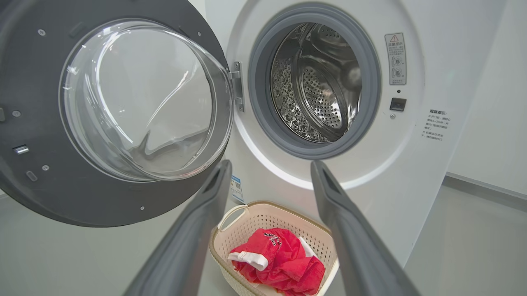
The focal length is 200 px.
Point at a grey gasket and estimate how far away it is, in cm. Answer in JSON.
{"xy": [263, 123], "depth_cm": 55.5}
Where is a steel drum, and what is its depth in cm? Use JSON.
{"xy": [316, 91], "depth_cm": 48.3}
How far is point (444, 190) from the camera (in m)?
0.858
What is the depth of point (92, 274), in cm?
62.1
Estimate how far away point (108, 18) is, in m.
0.296
